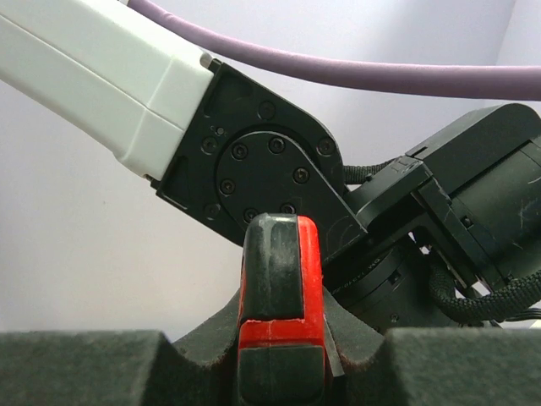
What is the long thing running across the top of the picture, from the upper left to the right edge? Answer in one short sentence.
It is a smooth purple cable or tube.
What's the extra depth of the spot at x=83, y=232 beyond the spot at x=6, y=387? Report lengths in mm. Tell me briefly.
Depth-wise, the spot at x=83, y=232 exceeds the spot at x=6, y=387 by 509mm.
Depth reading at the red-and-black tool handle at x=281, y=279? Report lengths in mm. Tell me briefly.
The red-and-black tool handle at x=281, y=279 lies at roughly 75mm from the camera.
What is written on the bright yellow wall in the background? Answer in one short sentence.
The wall isn't yellow but a plain pale grey or white, and no writing can be seen on it.
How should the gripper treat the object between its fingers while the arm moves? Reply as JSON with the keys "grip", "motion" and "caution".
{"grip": "Hold it firmly enough that it doesn't slip or twist.", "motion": "Move slowly and smoothly.", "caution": "Keep it from bumping into the robot arm joint behind it."}
